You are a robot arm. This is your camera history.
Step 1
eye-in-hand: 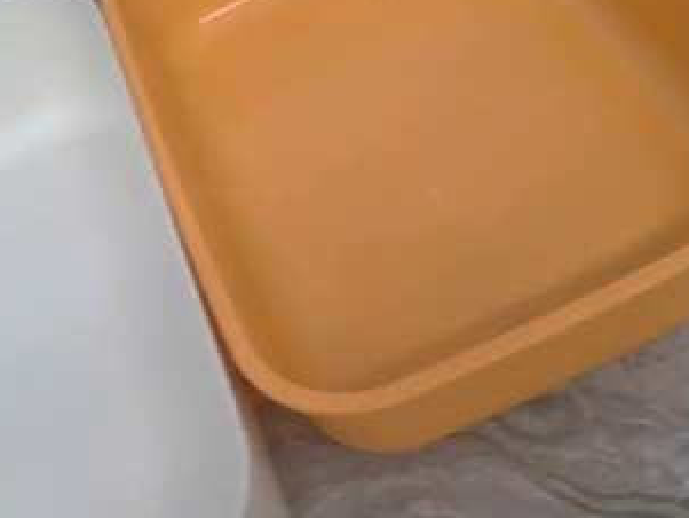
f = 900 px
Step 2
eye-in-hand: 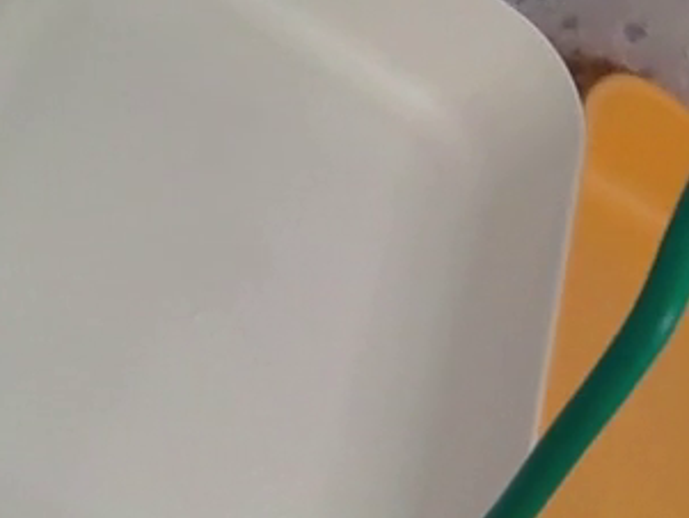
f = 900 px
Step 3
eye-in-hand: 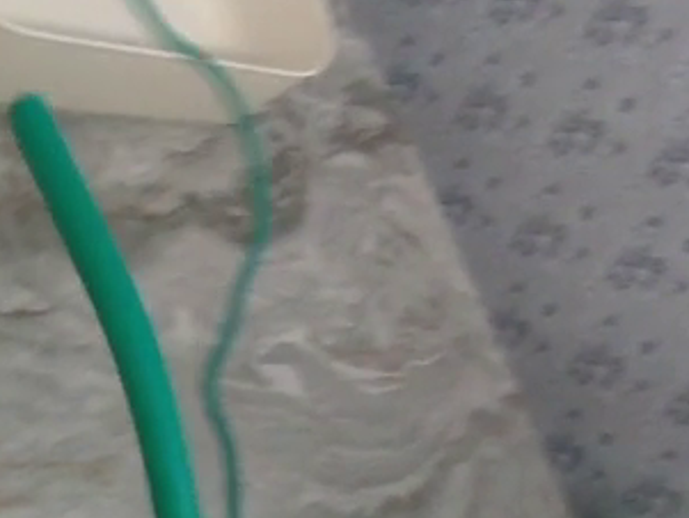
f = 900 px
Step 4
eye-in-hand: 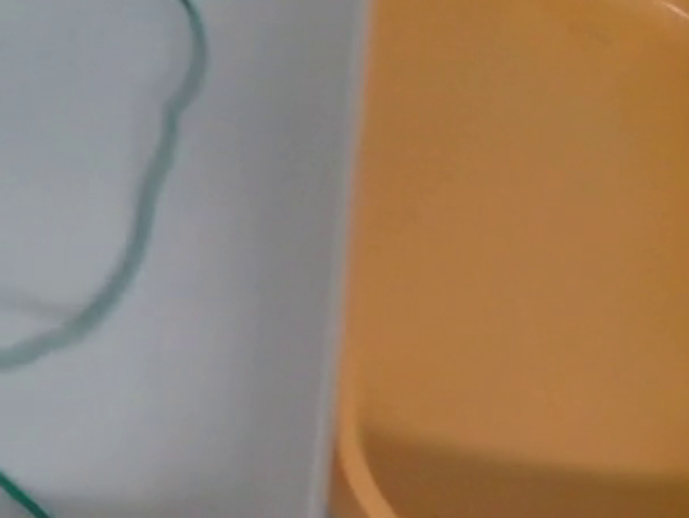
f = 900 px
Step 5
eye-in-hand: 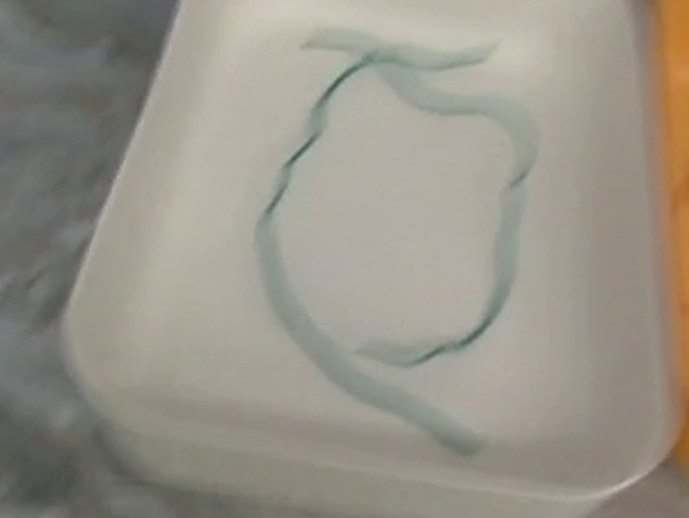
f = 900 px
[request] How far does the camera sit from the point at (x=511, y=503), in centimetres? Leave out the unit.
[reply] 35.0
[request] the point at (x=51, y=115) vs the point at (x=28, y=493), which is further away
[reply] point at (x=51, y=115)
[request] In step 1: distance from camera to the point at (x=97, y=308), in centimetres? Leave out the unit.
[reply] 44.3
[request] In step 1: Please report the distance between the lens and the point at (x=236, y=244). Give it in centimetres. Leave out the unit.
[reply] 41.3
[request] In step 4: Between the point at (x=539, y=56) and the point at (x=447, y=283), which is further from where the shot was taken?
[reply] point at (x=539, y=56)
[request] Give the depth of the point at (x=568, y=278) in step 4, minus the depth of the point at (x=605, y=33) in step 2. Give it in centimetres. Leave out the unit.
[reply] -6.6
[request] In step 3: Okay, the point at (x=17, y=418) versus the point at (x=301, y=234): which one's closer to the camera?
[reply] point at (x=17, y=418)
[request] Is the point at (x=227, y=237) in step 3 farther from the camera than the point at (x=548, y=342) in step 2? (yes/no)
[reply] Yes
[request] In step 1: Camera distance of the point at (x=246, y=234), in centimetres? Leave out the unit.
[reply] 42.9
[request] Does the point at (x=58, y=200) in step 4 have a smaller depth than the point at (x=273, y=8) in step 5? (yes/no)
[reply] Yes
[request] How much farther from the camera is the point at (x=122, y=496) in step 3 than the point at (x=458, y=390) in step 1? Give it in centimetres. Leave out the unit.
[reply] 11.3
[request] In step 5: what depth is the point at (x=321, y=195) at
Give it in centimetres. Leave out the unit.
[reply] 51.2
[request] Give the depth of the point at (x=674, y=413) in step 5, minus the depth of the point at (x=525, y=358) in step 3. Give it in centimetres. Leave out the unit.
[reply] -38.8
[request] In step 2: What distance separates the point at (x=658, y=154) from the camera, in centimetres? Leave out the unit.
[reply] 50.2
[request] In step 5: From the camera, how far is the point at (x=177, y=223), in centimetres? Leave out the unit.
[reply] 48.4
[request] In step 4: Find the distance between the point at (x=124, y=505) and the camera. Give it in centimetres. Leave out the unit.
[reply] 30.7
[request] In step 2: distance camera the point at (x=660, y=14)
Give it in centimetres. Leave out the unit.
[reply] 46.5
